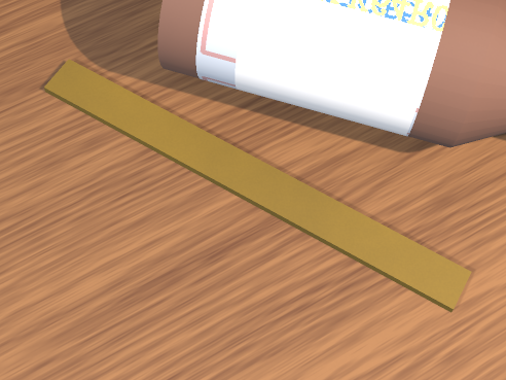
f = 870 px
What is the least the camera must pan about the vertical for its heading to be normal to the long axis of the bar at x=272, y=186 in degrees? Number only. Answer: 30
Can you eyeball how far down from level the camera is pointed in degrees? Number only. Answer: 63
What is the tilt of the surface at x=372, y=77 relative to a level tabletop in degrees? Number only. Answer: 63
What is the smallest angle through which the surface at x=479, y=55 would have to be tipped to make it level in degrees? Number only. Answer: 33
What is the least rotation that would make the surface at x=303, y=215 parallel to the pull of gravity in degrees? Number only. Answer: 90
